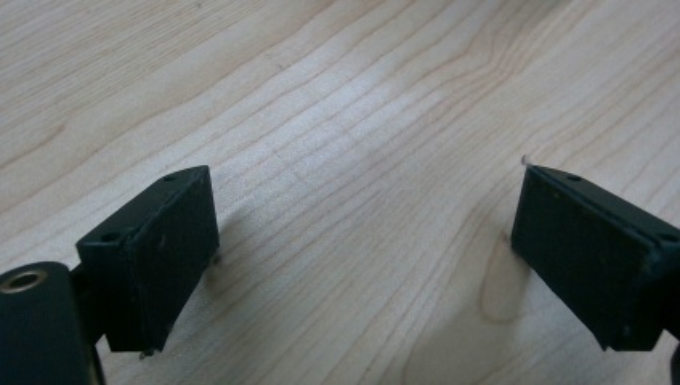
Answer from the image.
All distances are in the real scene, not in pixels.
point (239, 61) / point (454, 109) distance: 7.7 cm
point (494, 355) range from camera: 9.1 cm
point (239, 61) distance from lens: 12.5 cm
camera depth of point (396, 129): 11.4 cm
